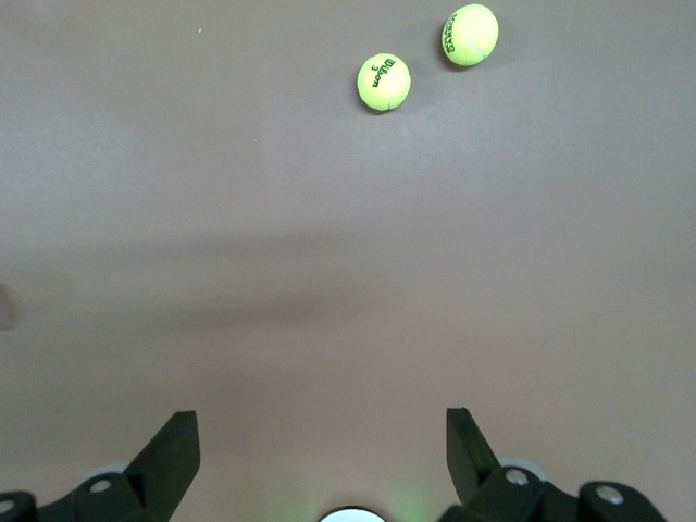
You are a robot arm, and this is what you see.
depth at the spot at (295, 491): 0.718 meters
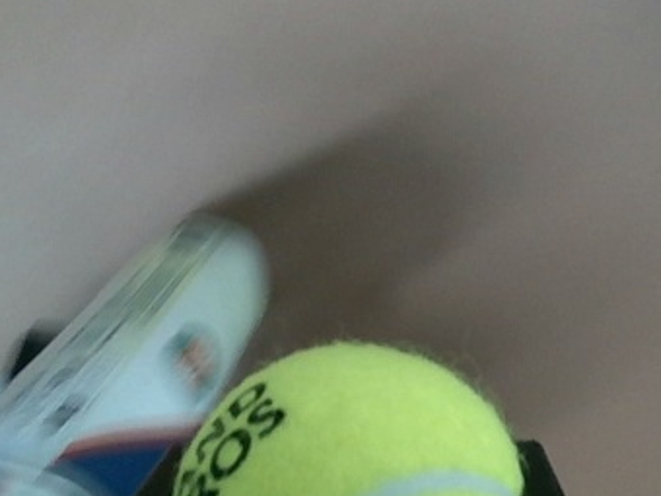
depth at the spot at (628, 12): 0.342 meters
